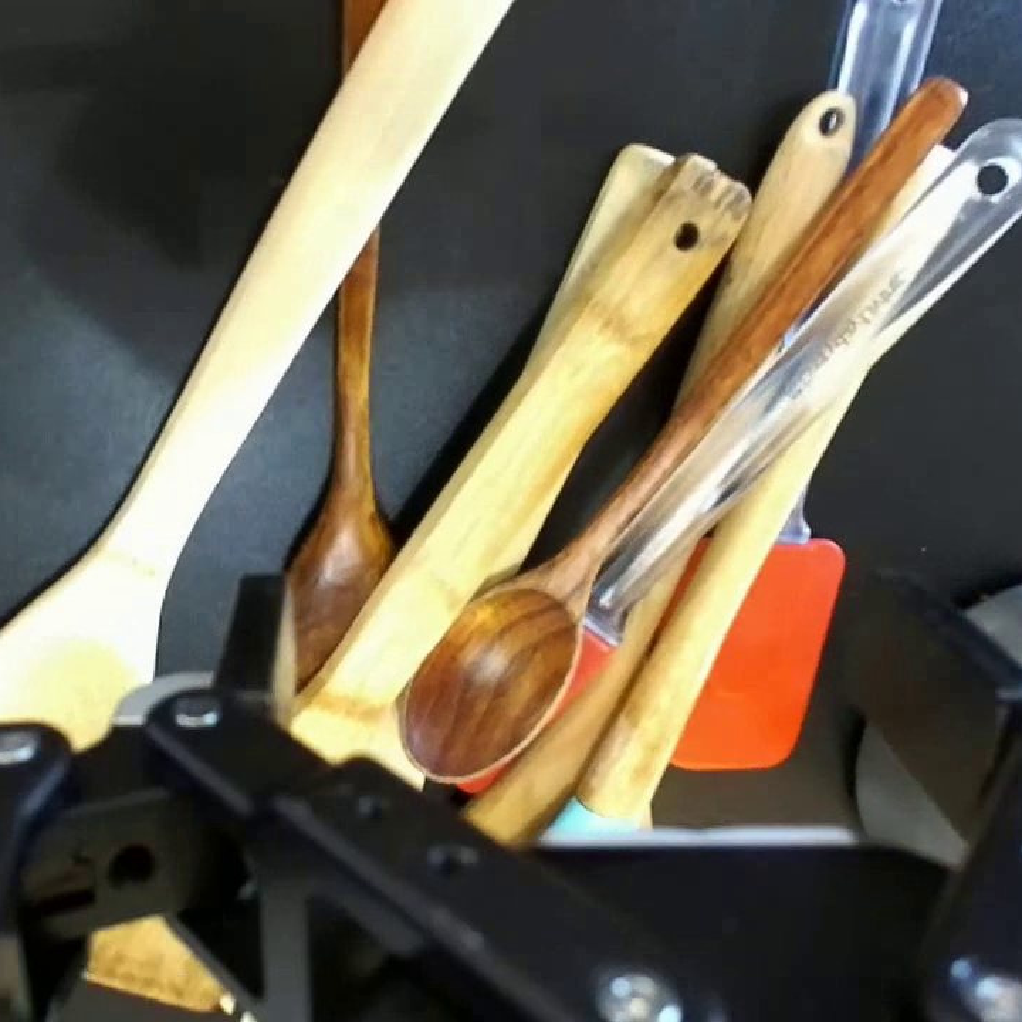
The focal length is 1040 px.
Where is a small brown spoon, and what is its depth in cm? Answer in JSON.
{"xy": [486, 690], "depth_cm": 30.5}
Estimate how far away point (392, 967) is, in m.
0.08
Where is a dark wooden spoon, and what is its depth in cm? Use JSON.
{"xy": [347, 551], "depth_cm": 29.5}
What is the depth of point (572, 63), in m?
0.27
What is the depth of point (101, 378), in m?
0.28
